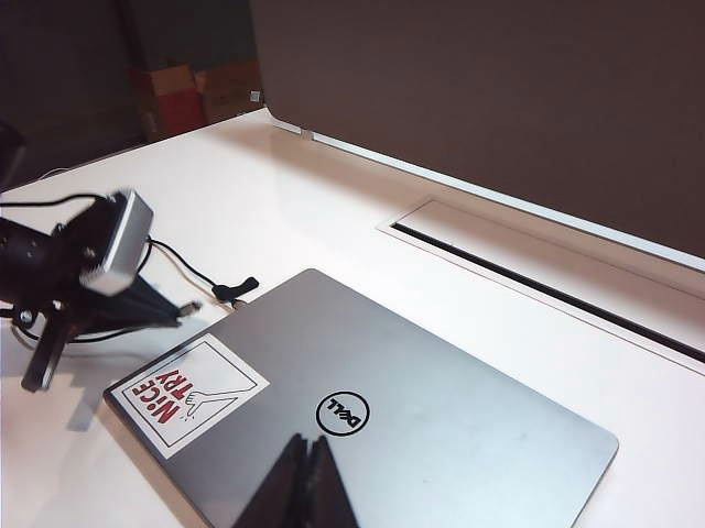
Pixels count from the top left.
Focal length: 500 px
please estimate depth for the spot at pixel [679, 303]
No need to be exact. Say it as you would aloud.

forty-nine centimetres

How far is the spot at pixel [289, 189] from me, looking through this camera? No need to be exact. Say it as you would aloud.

seventy-four centimetres

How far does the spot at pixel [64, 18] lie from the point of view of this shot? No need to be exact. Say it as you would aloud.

two hundred thirty-eight centimetres

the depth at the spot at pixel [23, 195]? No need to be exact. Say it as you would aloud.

seventy-five centimetres

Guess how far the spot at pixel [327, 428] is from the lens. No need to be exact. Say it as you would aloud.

thirty-six centimetres

